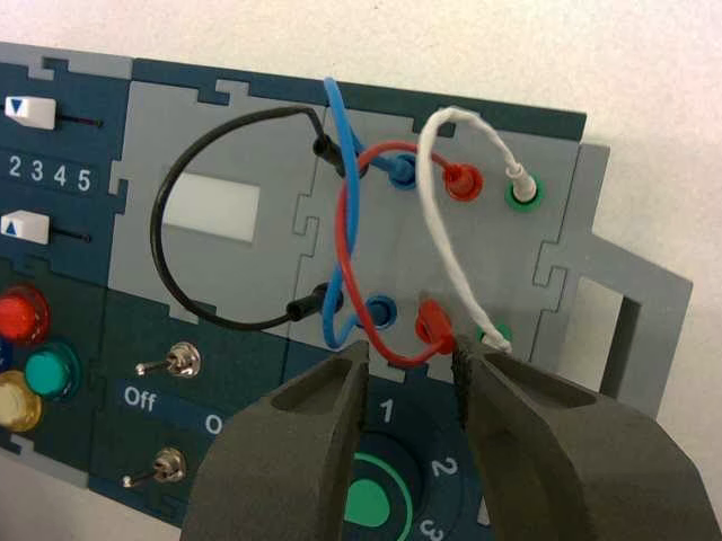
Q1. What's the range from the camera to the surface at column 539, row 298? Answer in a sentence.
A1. Looking through the camera, the surface at column 539, row 298 is about 17.7cm away.

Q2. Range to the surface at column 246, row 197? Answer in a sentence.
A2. Looking through the camera, the surface at column 246, row 197 is about 21.4cm away.

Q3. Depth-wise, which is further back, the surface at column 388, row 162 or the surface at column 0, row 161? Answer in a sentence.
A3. Of the pair the surface at column 388, row 162 and the surface at column 0, row 161, the one farther out is the surface at column 0, row 161.

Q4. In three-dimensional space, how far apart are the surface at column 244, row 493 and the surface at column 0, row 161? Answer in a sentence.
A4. The surface at column 244, row 493 and the surface at column 0, row 161 sit about 26.7cm from each other.

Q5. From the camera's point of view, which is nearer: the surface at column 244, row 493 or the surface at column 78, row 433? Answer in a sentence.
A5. In this photo, of the surface at column 244, row 493 and the surface at column 78, row 433, the one closer to the camera is the surface at column 244, row 493.

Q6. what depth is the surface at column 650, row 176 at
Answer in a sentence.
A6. Seen from the camera, the surface at column 650, row 176 lies at a depth of 23.8cm.

